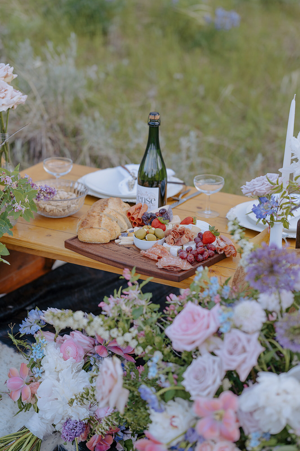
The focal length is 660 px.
> Estimate the physical length of the green wine bottle from the picture. Measure in meters. Number only.
0.30
> please estimate depth for the folded cured meat seen at [173, 263]
Measure in meters. Number only.
1.73
> Size comparison between the folded cured meat seen at [173, 263] and the champagne coupe glass seen at [208, 190], please. Which is bigger?
champagne coupe glass
> What is the length of the white ceramic bowl at its widest or tallest, whichever is longer? Measure in meters. Number only.
0.08
> Planning a pinch grasp on the green wine bottle: how wide is it? Measure in meters. Number only.
0.08
